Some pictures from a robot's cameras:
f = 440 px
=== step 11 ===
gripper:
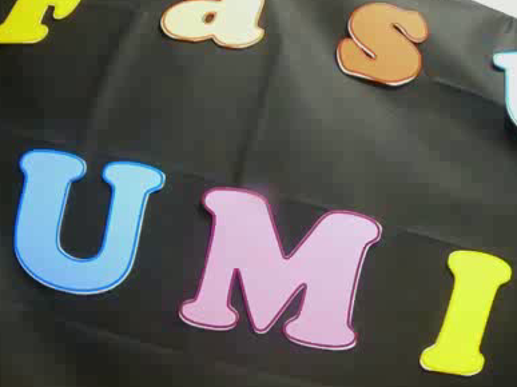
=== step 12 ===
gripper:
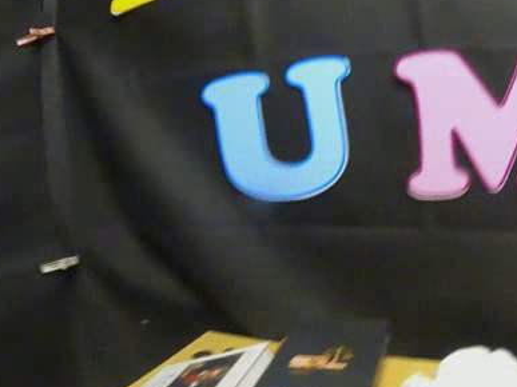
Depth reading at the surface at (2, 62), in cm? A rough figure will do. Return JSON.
{"estimate_cm": 104}
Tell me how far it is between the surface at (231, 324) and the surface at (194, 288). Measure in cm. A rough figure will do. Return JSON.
{"estimate_cm": 14}
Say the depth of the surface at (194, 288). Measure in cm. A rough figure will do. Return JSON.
{"estimate_cm": 106}
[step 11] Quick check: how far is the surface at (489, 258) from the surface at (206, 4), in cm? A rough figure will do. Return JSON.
{"estimate_cm": 96}
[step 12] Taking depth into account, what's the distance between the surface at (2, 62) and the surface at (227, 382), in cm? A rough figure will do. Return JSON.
{"estimate_cm": 112}
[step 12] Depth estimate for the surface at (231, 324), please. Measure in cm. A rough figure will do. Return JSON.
{"estimate_cm": 103}
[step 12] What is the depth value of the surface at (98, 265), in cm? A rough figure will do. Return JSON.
{"estimate_cm": 113}
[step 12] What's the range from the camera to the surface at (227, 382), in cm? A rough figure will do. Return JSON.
{"estimate_cm": 58}
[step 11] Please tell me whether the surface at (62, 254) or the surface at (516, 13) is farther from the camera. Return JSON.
{"estimate": "surface at (516, 13)"}
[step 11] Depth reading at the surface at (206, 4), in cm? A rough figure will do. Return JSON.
{"estimate_cm": 99}
